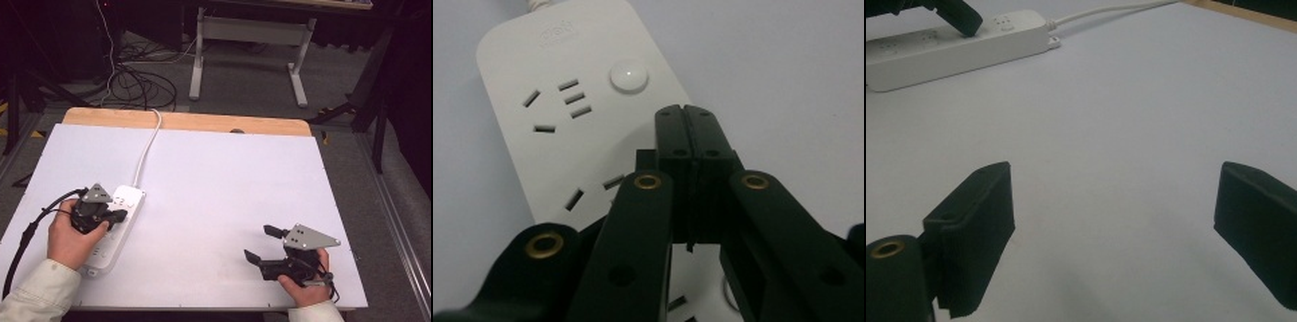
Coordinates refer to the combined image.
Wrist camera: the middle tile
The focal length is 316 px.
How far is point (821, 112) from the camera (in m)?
0.16
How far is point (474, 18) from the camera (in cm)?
17.0
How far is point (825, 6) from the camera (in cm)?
18.6
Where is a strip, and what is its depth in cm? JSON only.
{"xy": [570, 110], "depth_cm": 11.8}
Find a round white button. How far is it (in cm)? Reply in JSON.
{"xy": [629, 77], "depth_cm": 12.3}
